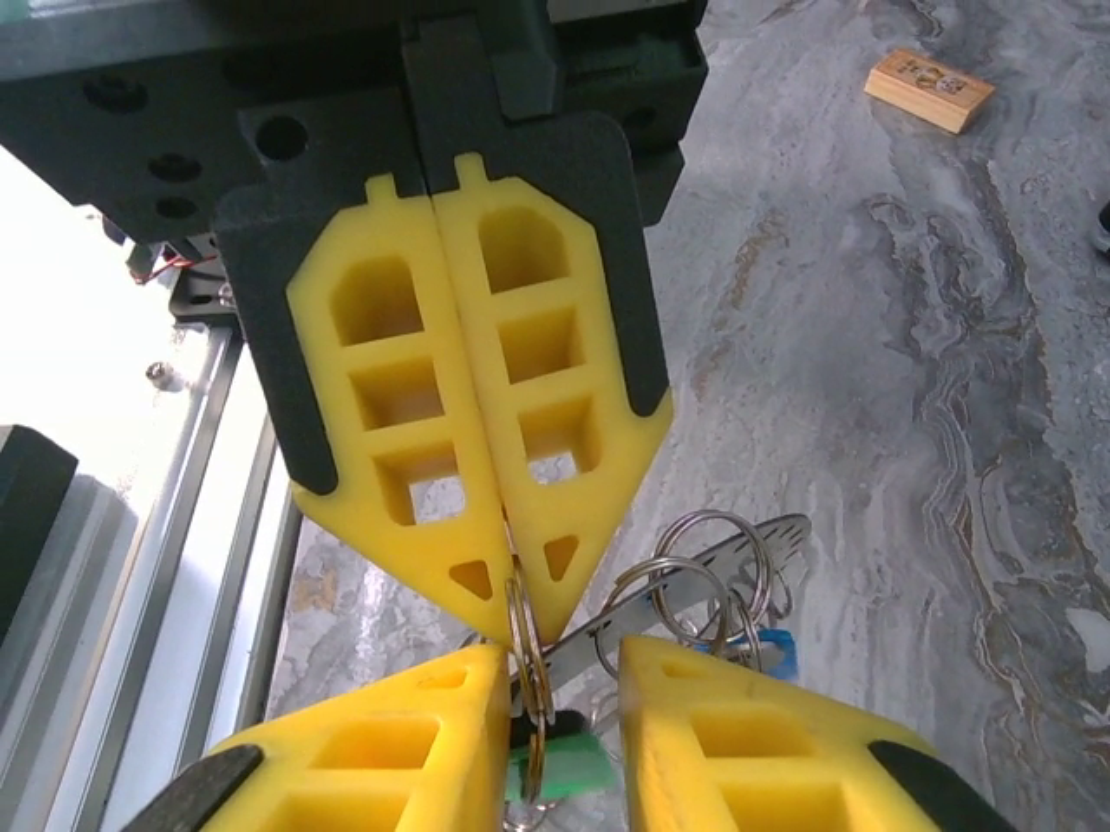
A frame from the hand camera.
Does the small wooden block at pixel (x=932, y=89) have a width below 20 mm? (yes/no)
No

If the robot picked up the green key tag at pixel (x=568, y=763), would it need to carry it left or right to reach the small wooden block at pixel (x=932, y=89)?
Right

To drag the small wooden block at pixel (x=932, y=89) across to the green key tag at pixel (x=568, y=763), does it go up or down in the image?
Down

The small wooden block at pixel (x=932, y=89) stays put; to reach it, must the green key tag at pixel (x=568, y=763) move farther from the camera or closer to it?
Farther

